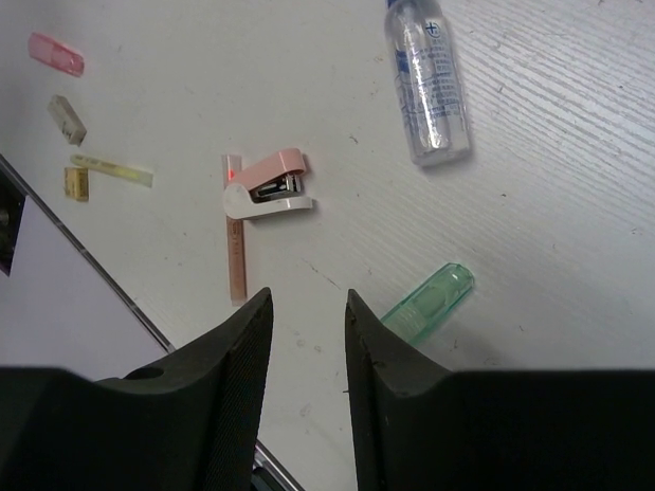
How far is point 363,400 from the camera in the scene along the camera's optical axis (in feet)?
0.251

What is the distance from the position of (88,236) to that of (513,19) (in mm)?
431

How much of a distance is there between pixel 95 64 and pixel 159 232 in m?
0.184

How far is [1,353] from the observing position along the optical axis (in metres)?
0.563

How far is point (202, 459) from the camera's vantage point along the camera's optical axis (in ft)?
0.211

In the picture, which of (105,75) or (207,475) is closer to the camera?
(207,475)

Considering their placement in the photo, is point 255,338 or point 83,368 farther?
point 83,368

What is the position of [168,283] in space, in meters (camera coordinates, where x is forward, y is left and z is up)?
(0.380, 0.146, -0.035)

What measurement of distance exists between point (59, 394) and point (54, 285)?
0.534 metres

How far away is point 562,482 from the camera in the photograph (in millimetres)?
29

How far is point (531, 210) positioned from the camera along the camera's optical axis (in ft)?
0.740

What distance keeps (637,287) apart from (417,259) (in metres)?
0.113

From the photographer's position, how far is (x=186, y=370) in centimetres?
7.8

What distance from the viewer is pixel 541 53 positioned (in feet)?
0.712

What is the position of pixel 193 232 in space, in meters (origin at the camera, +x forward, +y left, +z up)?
(0.357, 0.116, 0.011)

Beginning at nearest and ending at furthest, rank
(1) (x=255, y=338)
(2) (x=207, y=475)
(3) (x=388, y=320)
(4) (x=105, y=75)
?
(2) (x=207, y=475), (1) (x=255, y=338), (3) (x=388, y=320), (4) (x=105, y=75)

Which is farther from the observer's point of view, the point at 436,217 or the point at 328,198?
the point at 328,198

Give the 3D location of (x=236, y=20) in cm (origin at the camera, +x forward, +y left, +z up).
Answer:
(31.5, 6.9, 17.1)

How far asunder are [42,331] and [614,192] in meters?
0.590

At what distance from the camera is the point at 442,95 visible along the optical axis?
8.73 inches

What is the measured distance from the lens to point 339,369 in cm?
29.6

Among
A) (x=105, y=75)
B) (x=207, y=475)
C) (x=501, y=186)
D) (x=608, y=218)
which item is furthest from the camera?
(x=105, y=75)

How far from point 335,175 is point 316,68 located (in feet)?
0.243
